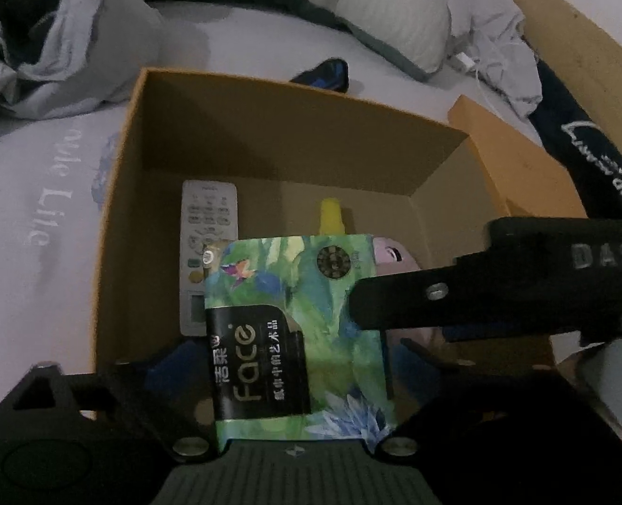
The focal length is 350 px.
How far is point (501, 34) to point (208, 446)? Report lengths in cm. No need to be exact. Tell me briefly. Answer: roughly 118 cm
Tell me the depth offset from point (344, 426) to point (501, 34). Report lengths in cm. No need to be exact. Answer in a sentence. Answer: It's 64 cm farther away.
From the camera's point of view, is point (236, 302) more than 10 cm away? Answer yes or no. Answer: yes
whats closer to the camera point (465, 62) or point (34, 165)
Answer in a sentence. Answer: Point (34, 165) is in front.
